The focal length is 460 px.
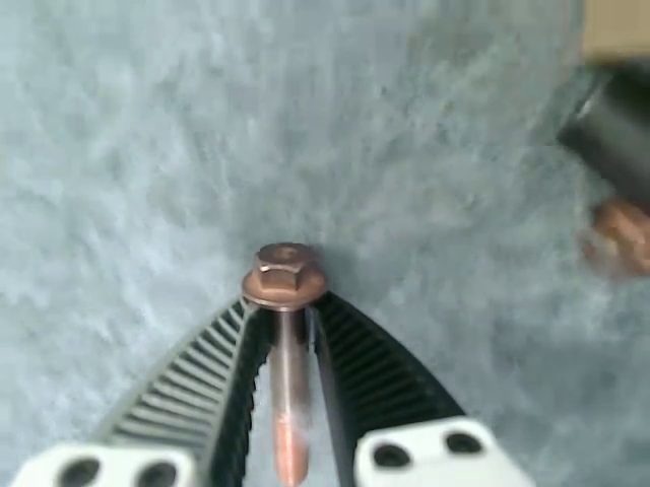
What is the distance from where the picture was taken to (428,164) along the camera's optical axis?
0.106 metres

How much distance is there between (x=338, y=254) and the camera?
11.3 centimetres

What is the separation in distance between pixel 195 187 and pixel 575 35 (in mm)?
90

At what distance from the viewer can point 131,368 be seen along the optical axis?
124 millimetres

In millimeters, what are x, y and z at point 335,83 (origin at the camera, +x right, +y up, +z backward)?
(3, 36, -102)

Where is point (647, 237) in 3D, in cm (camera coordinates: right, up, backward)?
(7.0, 0.2, -9.9)

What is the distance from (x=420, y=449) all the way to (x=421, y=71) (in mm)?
76

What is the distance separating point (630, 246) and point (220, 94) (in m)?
0.097

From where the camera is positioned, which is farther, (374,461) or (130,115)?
(130,115)

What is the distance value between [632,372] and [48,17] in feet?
0.540

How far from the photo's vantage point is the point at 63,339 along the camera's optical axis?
0.123 m

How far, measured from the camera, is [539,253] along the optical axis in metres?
0.111

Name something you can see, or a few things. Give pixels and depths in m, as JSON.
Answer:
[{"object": "copper bolt", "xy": [285, 277], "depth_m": 0.103}]

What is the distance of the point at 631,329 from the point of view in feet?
0.381

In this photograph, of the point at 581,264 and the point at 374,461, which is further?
the point at 581,264

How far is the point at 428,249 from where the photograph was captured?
0.368 feet

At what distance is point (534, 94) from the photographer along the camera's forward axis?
10.1 centimetres
